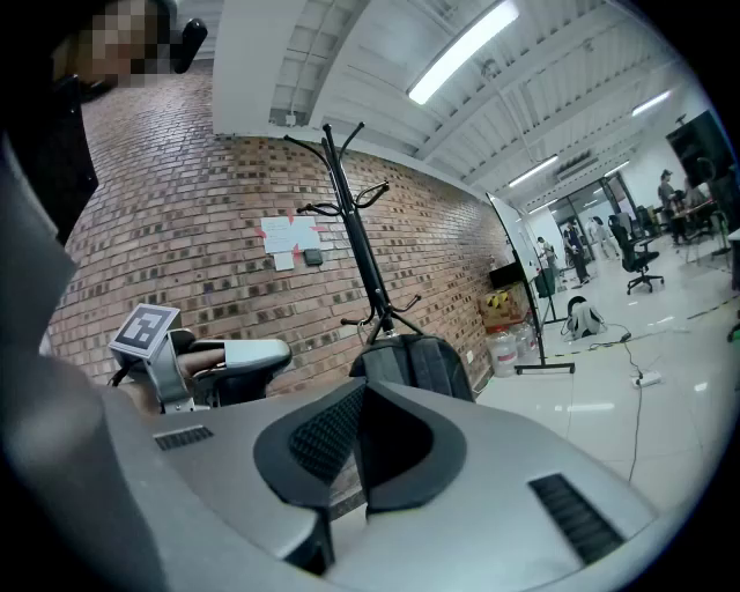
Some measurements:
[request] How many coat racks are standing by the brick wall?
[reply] There is one coat rack by the brick wall.
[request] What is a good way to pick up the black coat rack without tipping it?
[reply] Grip its central pole, keeping it upright.
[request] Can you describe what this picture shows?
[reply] A wide-angle view past a grey gripper shows a bright office with a brick wall, a black coat rack, a whiteboard on a stand, and people working in the background.
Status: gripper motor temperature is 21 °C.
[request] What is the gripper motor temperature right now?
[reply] 21 °C
[request] At what distance from the camera does the papers located at [290, 237] appear?
[reply] 31.5 inches from the camera.
